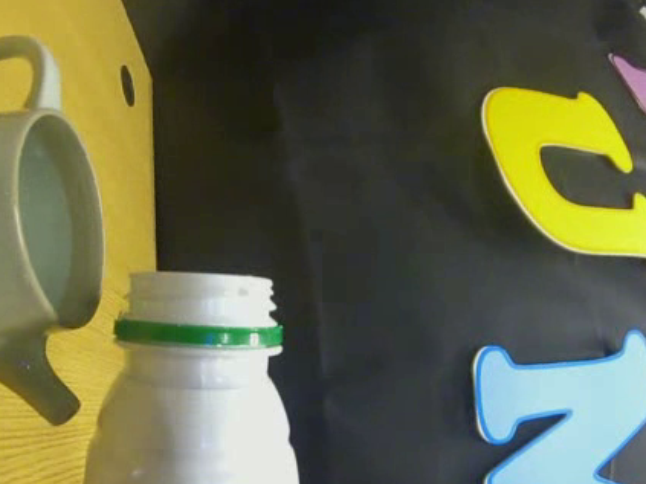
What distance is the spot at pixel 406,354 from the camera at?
475 mm
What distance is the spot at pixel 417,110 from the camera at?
587 mm
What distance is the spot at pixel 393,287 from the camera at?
501 mm
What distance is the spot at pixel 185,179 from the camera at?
547 mm
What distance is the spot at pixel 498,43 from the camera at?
657 mm
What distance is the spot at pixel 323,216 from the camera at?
529 mm
